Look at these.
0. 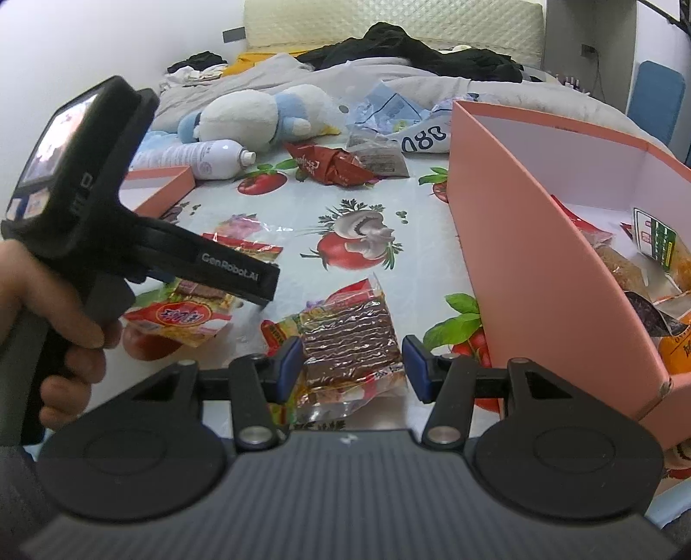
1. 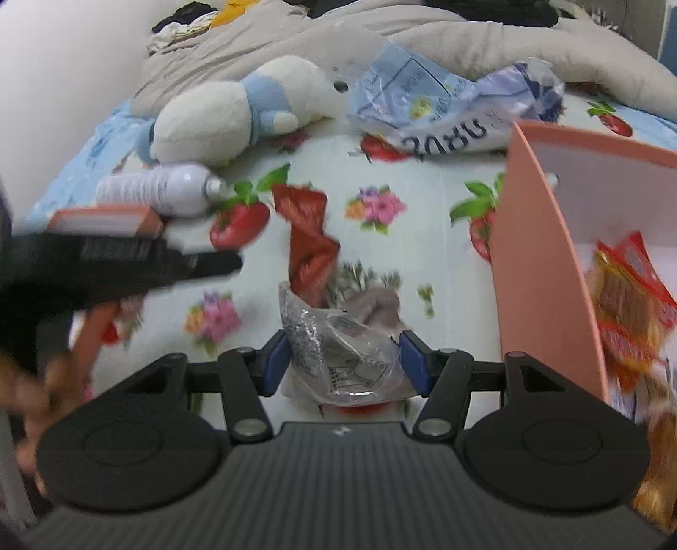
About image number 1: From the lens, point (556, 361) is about 109mm away.
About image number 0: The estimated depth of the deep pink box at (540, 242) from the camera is 126mm.
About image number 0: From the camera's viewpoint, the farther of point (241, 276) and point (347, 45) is point (347, 45).
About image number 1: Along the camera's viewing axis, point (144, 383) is 69mm out.
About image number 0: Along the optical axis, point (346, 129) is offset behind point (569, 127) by 208mm.
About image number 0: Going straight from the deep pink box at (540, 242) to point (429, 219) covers 210mm.
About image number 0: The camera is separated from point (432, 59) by 712mm.
